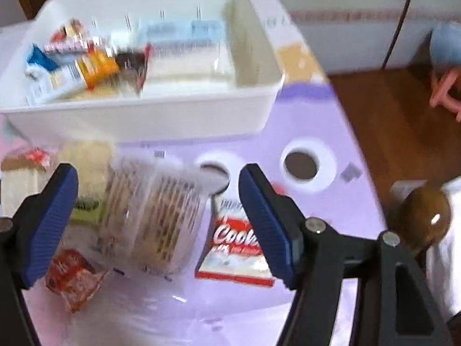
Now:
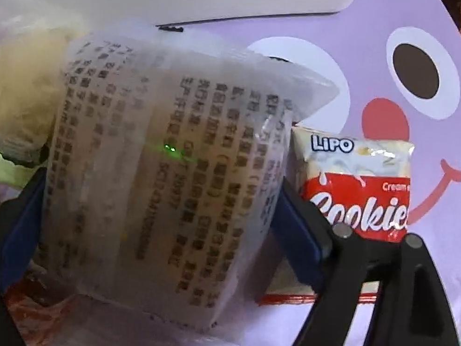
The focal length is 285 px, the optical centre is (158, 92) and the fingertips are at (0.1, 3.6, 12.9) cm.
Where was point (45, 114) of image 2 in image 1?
[101, 186]
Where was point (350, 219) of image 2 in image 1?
[240, 237]
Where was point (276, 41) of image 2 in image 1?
[214, 153]
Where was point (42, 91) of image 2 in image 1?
[99, 176]
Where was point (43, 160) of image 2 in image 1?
[102, 204]
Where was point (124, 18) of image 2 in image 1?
[134, 137]
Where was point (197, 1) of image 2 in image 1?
[174, 133]
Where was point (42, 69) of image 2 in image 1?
[98, 165]
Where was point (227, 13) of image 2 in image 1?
[191, 136]
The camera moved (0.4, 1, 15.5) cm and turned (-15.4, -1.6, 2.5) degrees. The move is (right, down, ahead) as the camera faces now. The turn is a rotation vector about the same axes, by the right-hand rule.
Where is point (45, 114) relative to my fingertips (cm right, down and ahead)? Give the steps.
In image 1: (101, 186)
Lens distortion: small
Corrected for the turn = (101, 186) rotated by (15.4, 1.6, -2.5) degrees = (114, 108)
Shift in x = 114 - 45 = 69 px
Pixels from centre = 114 - 158 = -44 px
Depth = (focal length × move right - pixels from centre × move ahead) / shift = (285 × 0.4 - (-44) × 15.5) / 69 = (114 - (-682)) / 69 = 796 / 69 = 11.5 cm
Right of the camera ≈ -4.8 cm
Down from the camera ≈ 1.0 cm
Offset = (right, down, depth) - fingertips = (-4.8, 1.0, 11.5) - (0.1, 3.6, 12.9) = (-4.9, -2.6, -1.4) cm
Between the fingers? no
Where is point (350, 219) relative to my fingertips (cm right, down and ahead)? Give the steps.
In image 1: (240, 237)
Lens distortion: too large to triangulate
Depth by eye ≈ 8.7 cm
Right of the camera ≈ 7.8 cm
Down from the camera ≈ 5.1 cm
Offset = (right, down, depth) - fingertips = (7.8, 5.1, 8.7) - (0.1, 3.6, 12.9) = (7.7, 1.5, -4.2) cm
Between the fingers? no
